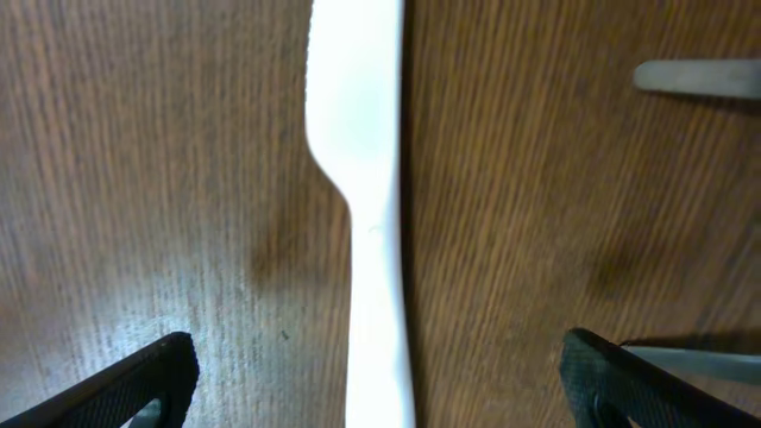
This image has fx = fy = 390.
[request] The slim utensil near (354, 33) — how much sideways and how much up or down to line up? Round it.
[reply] left 0.01 metres, then up 0.07 metres
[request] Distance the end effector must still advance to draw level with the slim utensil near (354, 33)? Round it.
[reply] 0.03 metres
